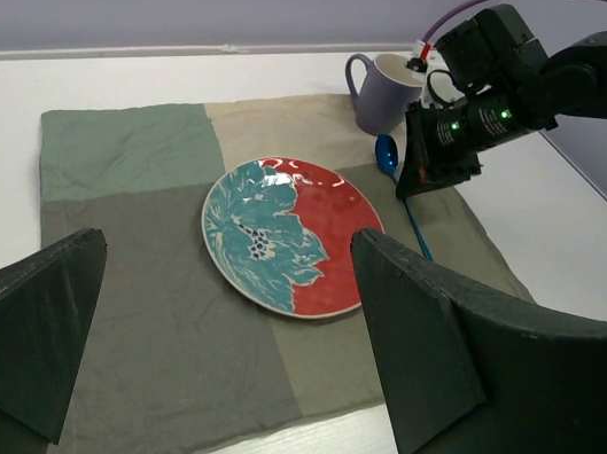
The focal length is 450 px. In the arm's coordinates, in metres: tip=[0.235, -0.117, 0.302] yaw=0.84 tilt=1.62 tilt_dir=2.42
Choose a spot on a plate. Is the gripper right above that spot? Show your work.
Plate: pixel (289, 236)
Spot straight below the gripper: (172, 439)
Error right in the image ≈ 0.111 m
Error up in the image ≈ 0.211 m
Image right, in the arm's axes = (cos(yaw), sin(yaw)) = (cos(0.84), sin(0.84)) = (0.667, 0.745)
Image up, in the arm's axes = (-sin(yaw), cos(yaw)) = (-0.745, 0.667)
Move = error right × image right + error up × image up = 0.111 × (0.667, 0.745) + 0.211 × (-0.745, 0.667) = (-0.083, 0.223) m
New position = tip + move = (0.235, -0.117) + (-0.083, 0.223) = (0.152, 0.106) m
Length of the move = √((-0.083)² + 0.223²) = 0.238 m
Lined up (within 0.02 m)? 0.238 ≥ 0.02, so no
